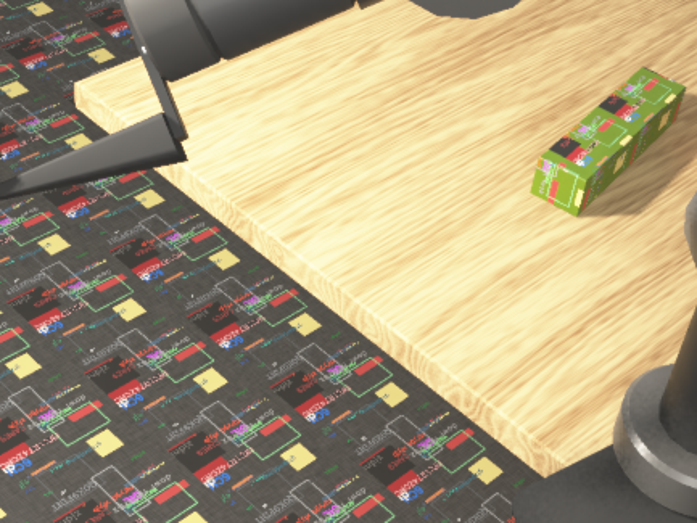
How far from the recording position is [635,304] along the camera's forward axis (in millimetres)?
1073

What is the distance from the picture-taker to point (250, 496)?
190.0cm

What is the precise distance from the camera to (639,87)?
1.229 m

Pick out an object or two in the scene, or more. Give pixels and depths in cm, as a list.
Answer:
- box (607,140): 116.4 cm

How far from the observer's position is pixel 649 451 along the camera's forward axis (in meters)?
0.912

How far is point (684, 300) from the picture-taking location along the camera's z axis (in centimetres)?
108.3

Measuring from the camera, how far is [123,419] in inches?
77.90

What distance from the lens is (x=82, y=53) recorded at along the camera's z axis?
262.0 cm

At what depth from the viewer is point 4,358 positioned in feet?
6.696
